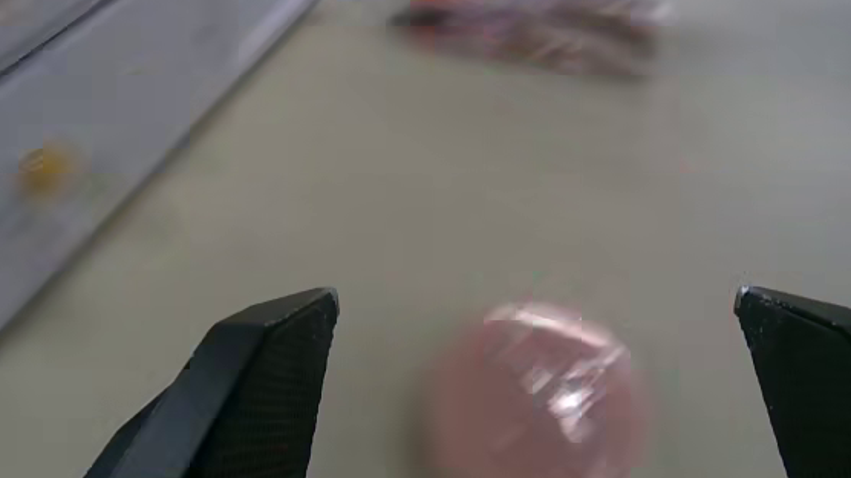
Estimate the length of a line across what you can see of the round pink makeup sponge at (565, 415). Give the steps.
True size: about 5.4 cm
Edges: (429, 415), (643, 415)
Apparent size = 643 - 429 = 214 px
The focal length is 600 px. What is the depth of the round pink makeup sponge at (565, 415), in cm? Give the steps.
Distance from the camera = focal length * true size / apparent size = 600 * 5.4 / 214 = 15.1 cm
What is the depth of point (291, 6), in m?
0.239
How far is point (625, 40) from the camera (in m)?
0.264
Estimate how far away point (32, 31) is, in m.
0.131
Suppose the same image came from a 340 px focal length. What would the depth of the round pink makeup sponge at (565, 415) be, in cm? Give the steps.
Distance from the camera = focal length * true size / apparent size = 340 * 5.4 / 214 = 8.6 cm
